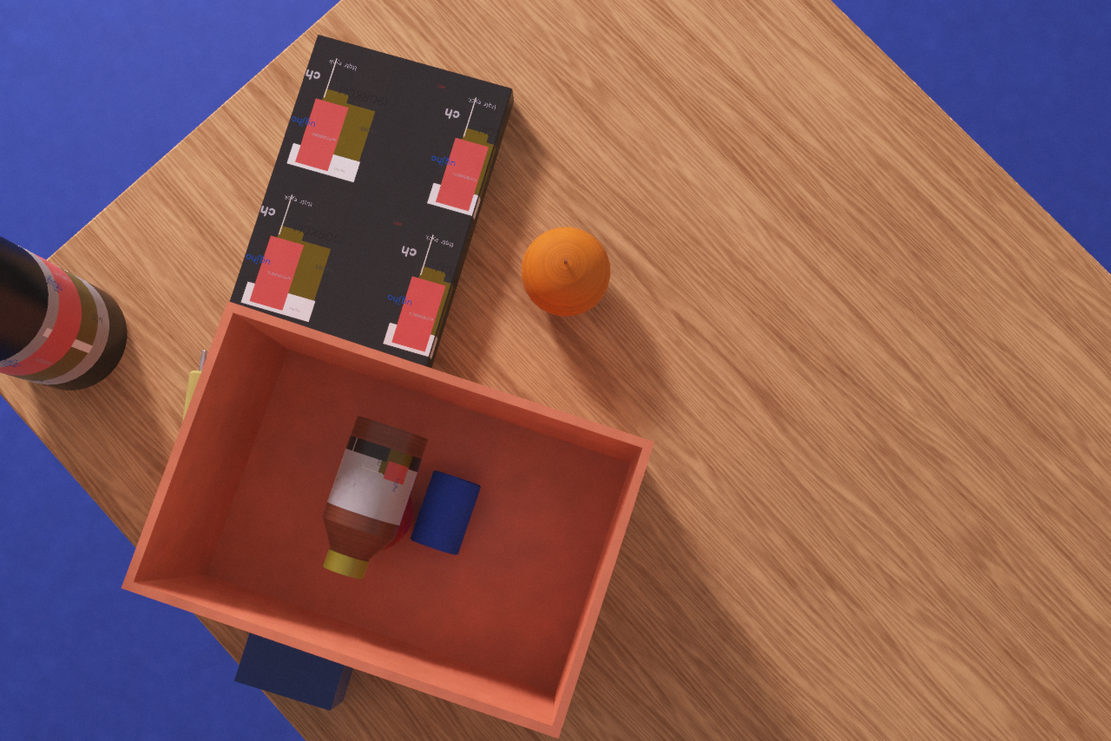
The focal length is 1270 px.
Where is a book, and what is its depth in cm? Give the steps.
Pixel: (374, 199)
Opposite edges: (275, 164), (474, 229)
Apparent size = √((474 - 275)² + (229 - 164)²) = 209 px
True size ≈ 16.7 cm
Distance from the camera = focal length × true size / apparent size = 1270 × 16.7 / 209 = 101.5 cm
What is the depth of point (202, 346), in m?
1.019
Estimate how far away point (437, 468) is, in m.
1.001
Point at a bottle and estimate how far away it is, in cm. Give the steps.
Pixel: (370, 494)
Opposite edges: (342, 573), (392, 427)
Apparent size = √((392 - 342)² + (573 - 427)²) = 154 px
True size ≈ 10.8 cm
Distance from the camera = focal length × true size / apparent size = 1270 × 10.8 / 154 = 89.1 cm
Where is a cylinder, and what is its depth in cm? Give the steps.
Pixel: (445, 513)
Opposite edges: (433, 547), (457, 477)
Apparent size = √((457 - 433)² + (547 - 477)²) = 74 px
True size ≈ 5.5 cm
Distance from the camera = focal length × true size / apparent size = 1270 × 5.5 / 74 = 94.4 cm
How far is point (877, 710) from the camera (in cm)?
97.6
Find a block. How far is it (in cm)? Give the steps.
Pixel: (292, 672)
Opposite edges: (241, 656), (345, 690)
Apparent size = √((345 - 241)² + (690 - 656)²) = 109 px
True size ≈ 8.0 cm
Distance from the camera = focal length × true size / apparent size = 1270 × 8.0 / 109 = 93.2 cm
